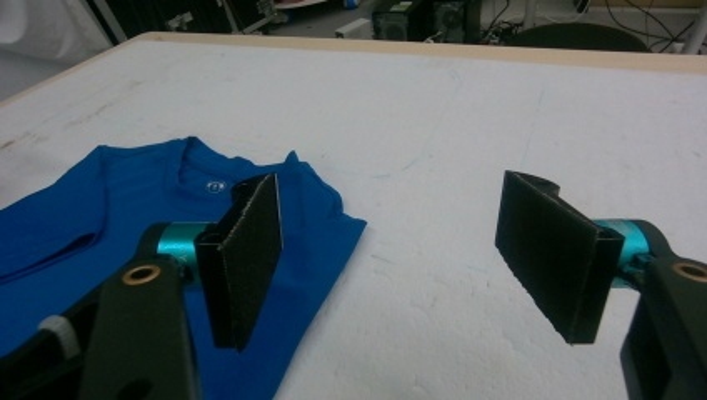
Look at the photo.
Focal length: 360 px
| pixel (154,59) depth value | 21.8 inches |
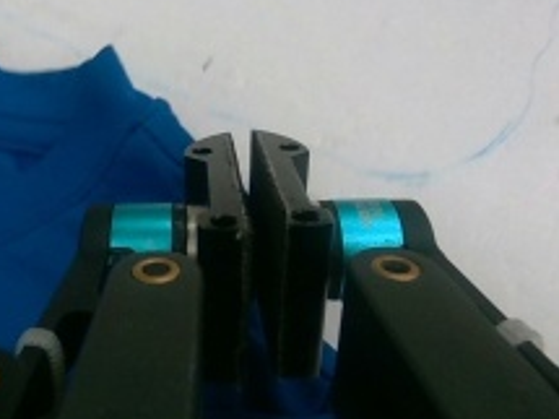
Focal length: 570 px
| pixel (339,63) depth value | 6.0 inches |
